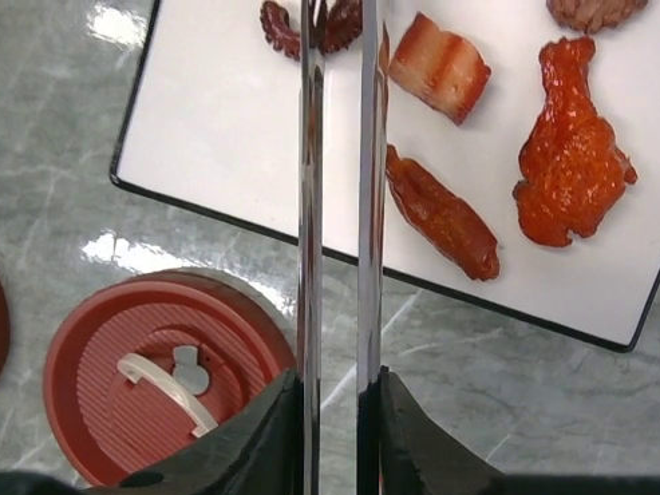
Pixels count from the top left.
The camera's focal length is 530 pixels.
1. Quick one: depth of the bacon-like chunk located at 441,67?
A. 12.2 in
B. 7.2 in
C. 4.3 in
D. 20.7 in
B
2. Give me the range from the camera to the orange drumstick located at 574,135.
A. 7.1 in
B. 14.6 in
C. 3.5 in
A
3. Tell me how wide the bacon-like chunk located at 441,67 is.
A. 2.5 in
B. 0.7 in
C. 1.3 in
C
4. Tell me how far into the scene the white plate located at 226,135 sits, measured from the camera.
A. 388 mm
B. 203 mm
B
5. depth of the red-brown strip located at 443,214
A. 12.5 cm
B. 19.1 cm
B
